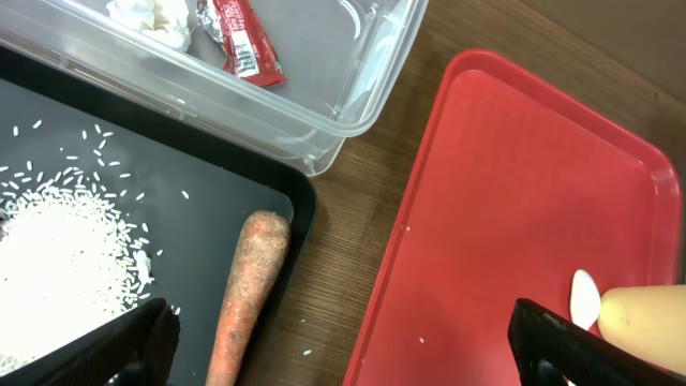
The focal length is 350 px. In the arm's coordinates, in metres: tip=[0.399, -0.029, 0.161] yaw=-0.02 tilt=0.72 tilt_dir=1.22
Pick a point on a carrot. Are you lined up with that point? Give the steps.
Carrot: at (248, 283)
Where the gripper would land if lowered straight down: (279, 288)
Offset right in the image ≈ -0.022 m
Offset up in the image ≈ 0.005 m
Image right, in the arm's axes = (cos(yaw), sin(yaw)) = (cos(-0.02), sin(-0.02)) = (1.000, -0.020)
Image up, in the arm's axes = (-sin(yaw), cos(yaw)) = (0.020, 1.000)
Move = offset right × image right + offset up × image up = -0.022 × (1.000, -0.020) + 0.005 × (0.020, 1.000) = (-0.022, 0.005) m
New position = tip + move = (0.399, -0.029) + (-0.022, 0.005) = (0.377, -0.024) m
Length of the move = √((-0.022)² + 0.005²) = 0.023 m
Lined up (within 0.02 m)? 0.023 ≥ 0.02, so no
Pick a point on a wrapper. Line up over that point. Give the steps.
Wrapper: at (241, 38)
Where the gripper would land if lowered straight down: (279, 288)
Offset right in the image ≈ -0.039 m
Offset up in the image ≈ 0.188 m
Image right, in the arm's axes = (cos(yaw), sin(yaw)) = (cos(-0.02), sin(-0.02)) = (1.000, -0.020)
Image up, in the arm's axes = (-sin(yaw), cos(yaw)) = (0.020, 1.000)
Move = offset right × image right + offset up × image up = -0.039 × (1.000, -0.020) + 0.188 × (0.020, 1.000) = (-0.035, 0.189) m
New position = tip + move = (0.399, -0.029) + (-0.035, 0.189) = (0.364, 0.160) m
Length of the move = √((-0.035)² + 0.189²) = 0.192 m
Lined up to begin with (within 0.02 m)? 0.192 ≥ 0.02, so no
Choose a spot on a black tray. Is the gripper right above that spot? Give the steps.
Black tray: at (215, 182)
Where the gripper would land if lowered straight down: (279, 288)
Offset right in the image ≈ -0.050 m
Offset up in the image ≈ 0.077 m
Image right, in the arm's axes = (cos(yaw), sin(yaw)) = (cos(-0.02), sin(-0.02)) = (1.000, -0.020)
Image up, in the arm's axes = (-sin(yaw), cos(yaw)) = (0.020, 1.000)
Move = offset right × image right + offset up × image up = -0.050 × (1.000, -0.020) + 0.077 × (0.020, 1.000) = (-0.048, 0.078) m
New position = tip + move = (0.399, -0.029) + (-0.048, 0.078) = (0.351, 0.049) m
Length of the move = √((-0.048)² + 0.078²) = 0.092 m
Lined up (within 0.02 m)? 0.092 ≥ 0.02, so no
